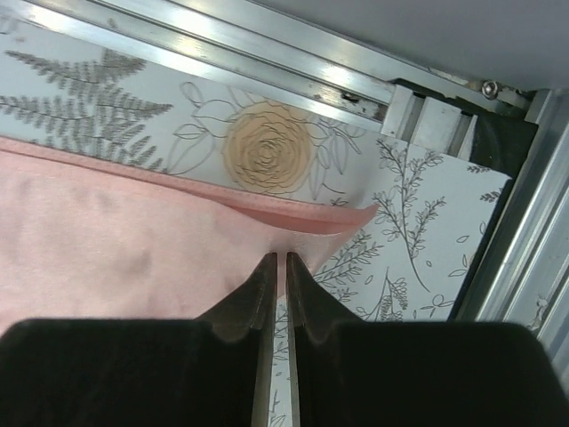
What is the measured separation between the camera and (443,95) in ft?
0.591

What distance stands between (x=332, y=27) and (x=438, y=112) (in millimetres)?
70

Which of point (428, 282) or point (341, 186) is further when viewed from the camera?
point (428, 282)

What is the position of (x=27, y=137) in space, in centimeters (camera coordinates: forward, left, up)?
(14.0, 10.4, 3.2)

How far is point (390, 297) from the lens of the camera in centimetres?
18.6

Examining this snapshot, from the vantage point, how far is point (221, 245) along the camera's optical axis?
0.515 ft

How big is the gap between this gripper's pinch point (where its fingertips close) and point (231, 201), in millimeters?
35

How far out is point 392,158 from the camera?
16.6cm

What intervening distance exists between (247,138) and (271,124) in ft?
0.040

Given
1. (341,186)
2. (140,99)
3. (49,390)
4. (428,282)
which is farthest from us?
(428,282)

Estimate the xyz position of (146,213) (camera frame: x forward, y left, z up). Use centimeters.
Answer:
(15.1, 6.0, 0.2)

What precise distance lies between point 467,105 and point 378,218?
0.264 ft

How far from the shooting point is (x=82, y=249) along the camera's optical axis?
5.96 inches

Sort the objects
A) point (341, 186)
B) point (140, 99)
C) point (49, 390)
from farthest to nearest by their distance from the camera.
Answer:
point (341, 186) > point (140, 99) > point (49, 390)

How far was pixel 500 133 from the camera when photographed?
190 mm

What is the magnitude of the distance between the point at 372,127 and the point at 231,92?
75mm

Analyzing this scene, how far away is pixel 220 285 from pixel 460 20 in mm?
150

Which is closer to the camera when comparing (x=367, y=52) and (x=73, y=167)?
(x=73, y=167)

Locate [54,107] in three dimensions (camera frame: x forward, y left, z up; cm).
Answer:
(13.8, 9.2, 4.4)

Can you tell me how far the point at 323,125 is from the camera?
6.18 inches

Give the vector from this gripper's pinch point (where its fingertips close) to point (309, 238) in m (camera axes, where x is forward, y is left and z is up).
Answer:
(0.009, -0.013, 0.009)

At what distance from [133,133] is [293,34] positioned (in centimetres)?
8.5

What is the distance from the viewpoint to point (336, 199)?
6.57 inches

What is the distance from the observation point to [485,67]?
0.571ft

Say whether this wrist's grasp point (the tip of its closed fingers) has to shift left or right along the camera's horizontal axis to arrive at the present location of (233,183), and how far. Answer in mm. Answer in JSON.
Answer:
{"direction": "left", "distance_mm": 22}

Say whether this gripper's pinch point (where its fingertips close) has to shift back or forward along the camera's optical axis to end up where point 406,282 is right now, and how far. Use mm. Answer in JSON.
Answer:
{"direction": "forward", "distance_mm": 36}

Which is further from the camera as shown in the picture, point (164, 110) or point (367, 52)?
point (367, 52)
